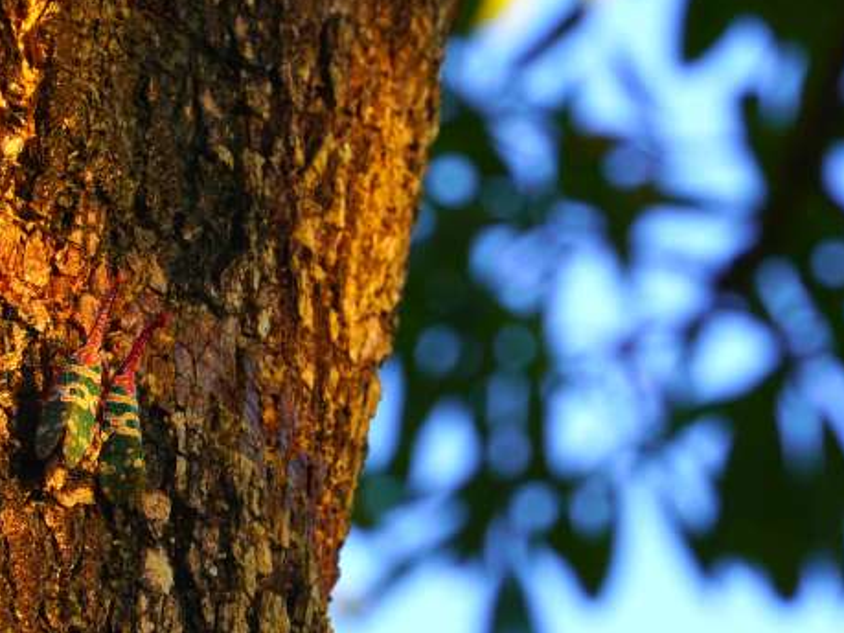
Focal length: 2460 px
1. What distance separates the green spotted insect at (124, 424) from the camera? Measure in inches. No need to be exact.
22in
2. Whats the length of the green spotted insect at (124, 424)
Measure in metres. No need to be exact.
0.04m
